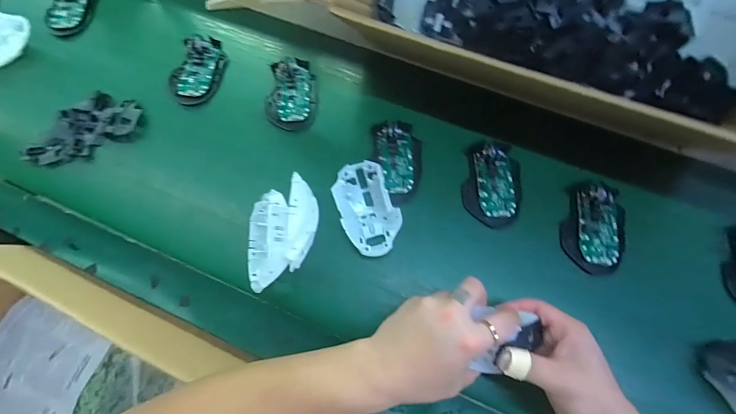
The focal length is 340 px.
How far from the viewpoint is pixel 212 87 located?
19.69 inches

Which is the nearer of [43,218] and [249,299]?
[249,299]

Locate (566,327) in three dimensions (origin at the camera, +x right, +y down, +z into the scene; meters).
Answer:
(0.187, 0.113, 0.316)

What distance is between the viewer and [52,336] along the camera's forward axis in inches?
17.82

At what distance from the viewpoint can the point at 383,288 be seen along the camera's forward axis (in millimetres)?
403

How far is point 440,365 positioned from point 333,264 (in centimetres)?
18.3

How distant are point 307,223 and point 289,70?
24.8 centimetres

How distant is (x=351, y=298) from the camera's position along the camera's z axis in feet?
1.322

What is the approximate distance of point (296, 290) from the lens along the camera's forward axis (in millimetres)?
400

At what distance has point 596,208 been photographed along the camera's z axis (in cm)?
41.8

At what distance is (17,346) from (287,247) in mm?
412

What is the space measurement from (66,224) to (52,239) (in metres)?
0.023

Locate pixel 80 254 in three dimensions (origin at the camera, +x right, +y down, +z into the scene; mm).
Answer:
(-354, 59, 416)

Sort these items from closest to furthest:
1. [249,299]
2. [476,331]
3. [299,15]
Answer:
[476,331]
[249,299]
[299,15]

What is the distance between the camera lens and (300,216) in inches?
14.61

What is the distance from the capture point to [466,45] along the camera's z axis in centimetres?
50.0

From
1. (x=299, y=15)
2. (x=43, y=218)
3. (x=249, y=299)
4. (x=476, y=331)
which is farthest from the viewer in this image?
(x=299, y=15)

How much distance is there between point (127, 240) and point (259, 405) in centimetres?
28.7

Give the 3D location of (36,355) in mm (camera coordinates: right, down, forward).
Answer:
(-439, 197, 447)

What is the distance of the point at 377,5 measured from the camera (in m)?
0.487

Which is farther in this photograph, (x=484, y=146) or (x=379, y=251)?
(x=484, y=146)

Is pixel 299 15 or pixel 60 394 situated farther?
pixel 299 15

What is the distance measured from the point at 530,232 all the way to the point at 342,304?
25.4 centimetres
